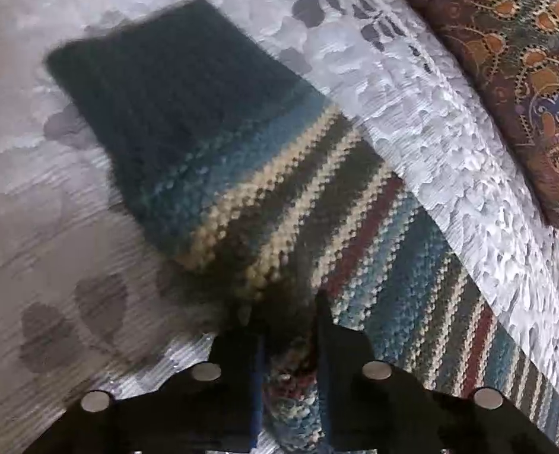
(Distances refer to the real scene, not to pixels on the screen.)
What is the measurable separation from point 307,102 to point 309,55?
0.147 feet

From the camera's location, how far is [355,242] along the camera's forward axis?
0.152m

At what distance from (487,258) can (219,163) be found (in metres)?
0.200

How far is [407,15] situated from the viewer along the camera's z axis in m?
0.303

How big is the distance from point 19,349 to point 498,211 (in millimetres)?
313

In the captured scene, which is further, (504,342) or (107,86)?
(504,342)

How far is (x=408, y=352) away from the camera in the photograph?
0.490 ft

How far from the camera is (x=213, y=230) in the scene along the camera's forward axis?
117mm

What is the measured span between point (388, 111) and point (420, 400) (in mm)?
185

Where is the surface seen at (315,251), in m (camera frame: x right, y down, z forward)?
(0.014, 0.009, 0.138)

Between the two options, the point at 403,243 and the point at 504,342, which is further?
the point at 504,342

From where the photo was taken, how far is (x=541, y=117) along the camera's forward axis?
0.276m

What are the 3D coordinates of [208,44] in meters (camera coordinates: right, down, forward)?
(-0.034, -0.085, 0.152)

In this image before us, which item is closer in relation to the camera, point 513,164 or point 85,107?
point 85,107

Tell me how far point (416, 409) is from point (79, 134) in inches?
5.05

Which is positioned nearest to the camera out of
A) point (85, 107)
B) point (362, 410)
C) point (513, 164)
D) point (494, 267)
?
point (362, 410)

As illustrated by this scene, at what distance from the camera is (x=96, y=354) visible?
9.1 centimetres

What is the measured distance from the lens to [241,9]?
0.180m

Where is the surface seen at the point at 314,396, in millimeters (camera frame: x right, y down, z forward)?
(11, 56, 110)

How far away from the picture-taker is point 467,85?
1.041ft

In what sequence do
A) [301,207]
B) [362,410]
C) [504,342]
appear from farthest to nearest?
1. [504,342]
2. [301,207]
3. [362,410]

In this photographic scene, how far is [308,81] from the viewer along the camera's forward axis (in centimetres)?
17.7

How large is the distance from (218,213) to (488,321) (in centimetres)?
18.1
